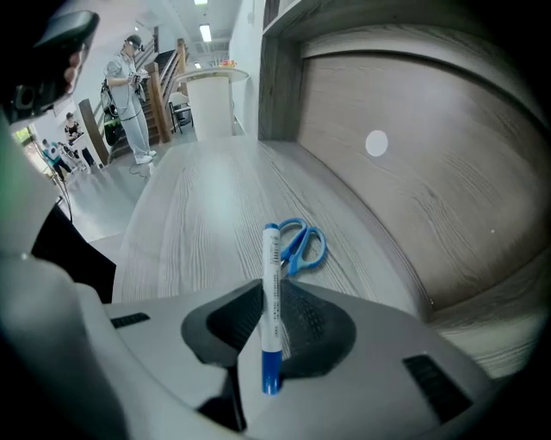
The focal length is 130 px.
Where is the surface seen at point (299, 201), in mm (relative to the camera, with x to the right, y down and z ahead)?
(45, -27, 226)

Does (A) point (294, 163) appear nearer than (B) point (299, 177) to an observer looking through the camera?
No

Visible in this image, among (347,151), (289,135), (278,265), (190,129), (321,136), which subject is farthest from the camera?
(190,129)

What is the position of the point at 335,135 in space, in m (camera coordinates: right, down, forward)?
(0.149, -0.197, 0.266)

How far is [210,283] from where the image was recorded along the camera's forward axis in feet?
0.431

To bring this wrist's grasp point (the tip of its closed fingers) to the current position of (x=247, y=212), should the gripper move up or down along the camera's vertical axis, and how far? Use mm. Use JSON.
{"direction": "up", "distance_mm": 59}

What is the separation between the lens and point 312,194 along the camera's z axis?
24.1 centimetres

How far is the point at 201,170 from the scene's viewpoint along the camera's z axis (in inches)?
10.77

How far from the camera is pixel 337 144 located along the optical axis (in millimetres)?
269

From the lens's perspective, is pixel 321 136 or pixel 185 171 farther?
pixel 321 136

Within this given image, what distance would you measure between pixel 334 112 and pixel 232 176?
0.285 m

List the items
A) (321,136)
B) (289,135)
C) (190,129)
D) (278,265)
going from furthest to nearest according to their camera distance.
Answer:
(190,129), (289,135), (321,136), (278,265)

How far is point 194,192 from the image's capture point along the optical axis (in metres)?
0.223

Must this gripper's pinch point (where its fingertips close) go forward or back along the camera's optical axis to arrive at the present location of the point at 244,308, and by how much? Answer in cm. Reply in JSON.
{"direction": "back", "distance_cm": 2.6}

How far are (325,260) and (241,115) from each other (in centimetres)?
202.3

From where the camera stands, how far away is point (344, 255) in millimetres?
164

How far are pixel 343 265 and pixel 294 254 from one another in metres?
0.071

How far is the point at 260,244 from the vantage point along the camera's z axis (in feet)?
0.554

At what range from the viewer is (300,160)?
0.330 m

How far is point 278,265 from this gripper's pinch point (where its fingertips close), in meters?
0.015

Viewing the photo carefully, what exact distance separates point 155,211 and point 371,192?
1.354 feet

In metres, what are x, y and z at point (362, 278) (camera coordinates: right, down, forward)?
(0.119, 0.082, 0.144)

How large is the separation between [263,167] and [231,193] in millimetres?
114

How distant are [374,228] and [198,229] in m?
0.294

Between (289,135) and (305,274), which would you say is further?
(289,135)

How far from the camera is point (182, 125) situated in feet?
7.437

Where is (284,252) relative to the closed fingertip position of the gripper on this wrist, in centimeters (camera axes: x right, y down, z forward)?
(2.0, -0.9, 4.9)
